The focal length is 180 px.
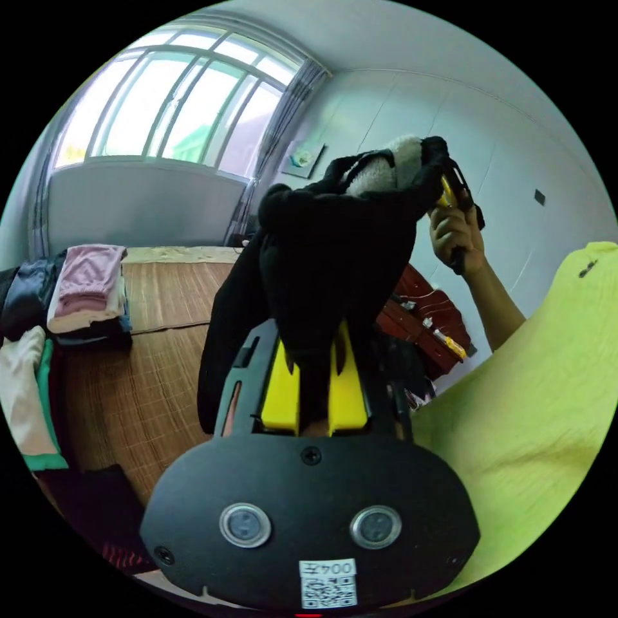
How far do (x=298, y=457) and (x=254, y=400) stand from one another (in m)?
0.030

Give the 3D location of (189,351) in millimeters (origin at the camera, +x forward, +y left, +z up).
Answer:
(582, 465, -140)

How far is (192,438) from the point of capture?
0.364 metres

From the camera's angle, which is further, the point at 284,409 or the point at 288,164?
the point at 288,164

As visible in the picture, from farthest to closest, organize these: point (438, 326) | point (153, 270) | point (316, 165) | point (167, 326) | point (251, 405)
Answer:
point (316, 165) → point (438, 326) → point (153, 270) → point (167, 326) → point (251, 405)

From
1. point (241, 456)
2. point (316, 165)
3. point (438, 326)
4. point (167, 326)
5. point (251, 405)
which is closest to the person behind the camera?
point (241, 456)

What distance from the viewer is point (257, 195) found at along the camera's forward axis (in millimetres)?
1933

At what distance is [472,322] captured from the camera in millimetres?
980

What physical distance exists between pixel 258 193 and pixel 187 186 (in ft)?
2.919

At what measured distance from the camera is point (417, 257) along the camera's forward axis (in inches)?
46.02

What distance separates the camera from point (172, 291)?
2.521ft

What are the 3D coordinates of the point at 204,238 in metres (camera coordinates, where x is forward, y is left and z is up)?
(1.846, 1.312, 0.921)

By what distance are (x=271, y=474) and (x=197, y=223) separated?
7.721 ft

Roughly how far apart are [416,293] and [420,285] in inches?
2.74

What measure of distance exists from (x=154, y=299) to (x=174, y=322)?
19.6cm

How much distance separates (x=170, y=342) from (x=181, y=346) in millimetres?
48

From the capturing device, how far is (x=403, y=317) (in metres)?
1.127

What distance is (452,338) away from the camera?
1.022 m

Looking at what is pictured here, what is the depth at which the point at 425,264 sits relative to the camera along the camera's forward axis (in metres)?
1.138

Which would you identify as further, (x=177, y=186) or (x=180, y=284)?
(x=177, y=186)

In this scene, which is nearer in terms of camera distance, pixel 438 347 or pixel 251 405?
pixel 251 405

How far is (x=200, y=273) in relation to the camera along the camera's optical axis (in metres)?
1.013

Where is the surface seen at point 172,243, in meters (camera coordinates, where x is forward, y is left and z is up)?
(1.564, 1.572, 0.800)
